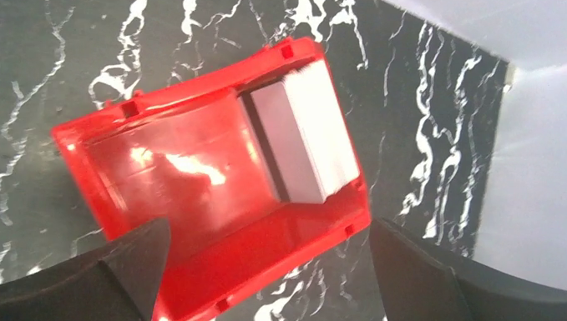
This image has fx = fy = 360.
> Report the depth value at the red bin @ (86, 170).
159 mm.
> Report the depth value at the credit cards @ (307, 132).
237 mm.
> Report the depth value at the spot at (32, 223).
216 mm.
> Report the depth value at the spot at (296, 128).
237 mm.
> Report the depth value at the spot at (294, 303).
301 mm.
